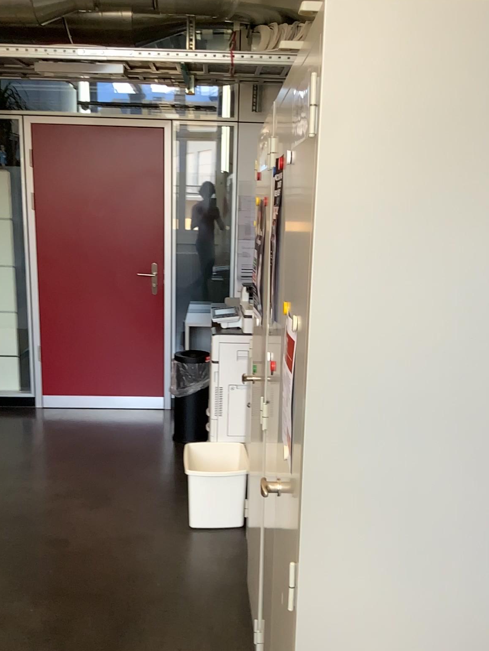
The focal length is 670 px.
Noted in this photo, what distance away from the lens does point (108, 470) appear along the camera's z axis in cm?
401

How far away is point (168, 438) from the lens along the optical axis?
4.49 meters

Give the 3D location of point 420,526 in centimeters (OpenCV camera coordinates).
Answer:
(29, 34, 111)

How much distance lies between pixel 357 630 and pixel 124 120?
14.1 feet

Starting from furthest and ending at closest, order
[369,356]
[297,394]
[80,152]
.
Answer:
[80,152], [297,394], [369,356]

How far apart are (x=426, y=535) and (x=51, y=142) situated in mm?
4385

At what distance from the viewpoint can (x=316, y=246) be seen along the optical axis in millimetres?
1028

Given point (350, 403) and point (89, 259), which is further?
point (89, 259)

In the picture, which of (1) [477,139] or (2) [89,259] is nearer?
(1) [477,139]

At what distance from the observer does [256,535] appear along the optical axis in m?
2.29

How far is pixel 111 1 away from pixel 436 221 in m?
3.19

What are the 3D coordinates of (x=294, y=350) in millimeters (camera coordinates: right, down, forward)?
(93, 46, 1248)

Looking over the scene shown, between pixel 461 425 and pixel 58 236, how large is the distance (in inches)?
168

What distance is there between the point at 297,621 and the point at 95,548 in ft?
7.12

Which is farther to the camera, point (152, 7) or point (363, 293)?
point (152, 7)

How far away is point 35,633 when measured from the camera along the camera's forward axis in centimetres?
248

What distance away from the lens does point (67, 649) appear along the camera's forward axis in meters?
2.39

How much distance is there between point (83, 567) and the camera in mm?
2936

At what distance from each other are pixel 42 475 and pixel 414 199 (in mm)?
3384

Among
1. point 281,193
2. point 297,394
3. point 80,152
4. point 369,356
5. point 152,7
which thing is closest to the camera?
point 369,356

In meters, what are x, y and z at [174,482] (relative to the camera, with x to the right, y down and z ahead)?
(-0.41, 0.91, 3.87)

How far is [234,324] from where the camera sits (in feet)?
10.7

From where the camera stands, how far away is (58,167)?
4.85 meters
